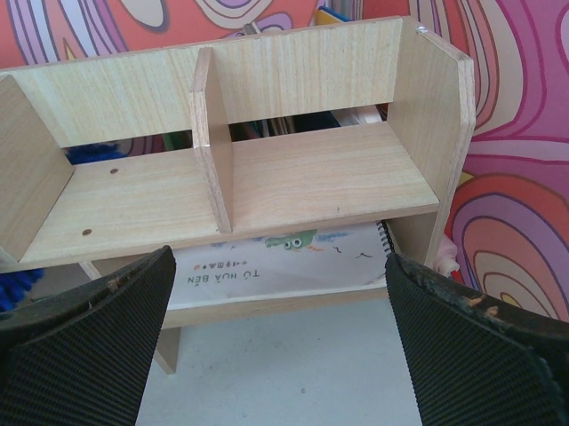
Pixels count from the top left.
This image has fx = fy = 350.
sensor-to-pixel (240, 207) distance: 322mm.
farthest of pixel (405, 301) and pixel (391, 73): Pixel (391, 73).
distance pixel (108, 212) to pixel (405, 301): 301mm.
